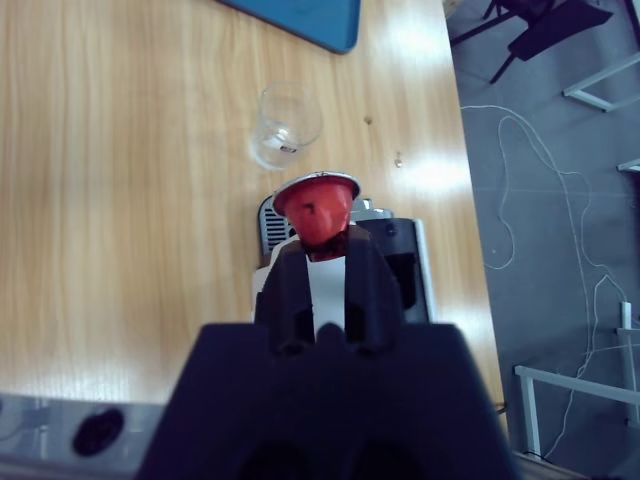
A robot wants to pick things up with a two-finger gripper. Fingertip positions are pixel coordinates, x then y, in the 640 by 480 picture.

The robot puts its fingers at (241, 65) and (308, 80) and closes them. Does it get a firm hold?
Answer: No

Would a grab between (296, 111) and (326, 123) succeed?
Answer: Yes

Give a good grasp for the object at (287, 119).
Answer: [[248, 129], [320, 140]]

